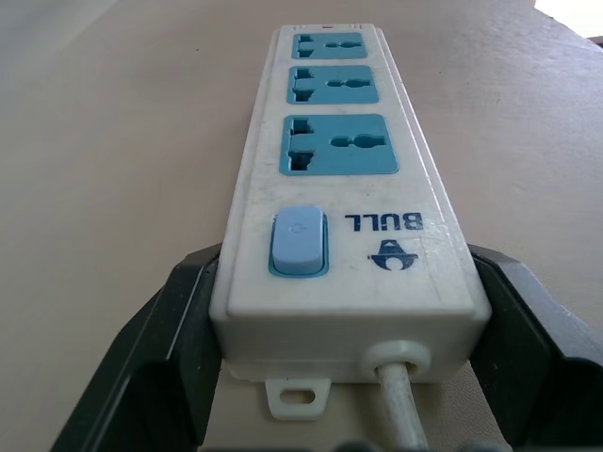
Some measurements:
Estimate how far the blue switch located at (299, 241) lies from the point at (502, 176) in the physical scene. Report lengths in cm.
~10.9 centimetres
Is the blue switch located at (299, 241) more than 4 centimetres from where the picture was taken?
Yes
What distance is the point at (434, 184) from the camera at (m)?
It's roughly 0.097 metres from the lens.
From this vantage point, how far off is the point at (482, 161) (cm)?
Around 15.6 centimetres.
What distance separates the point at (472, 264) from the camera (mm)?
Around 78 millimetres.
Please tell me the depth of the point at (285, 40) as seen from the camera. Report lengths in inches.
Maybe 6.9 inches.
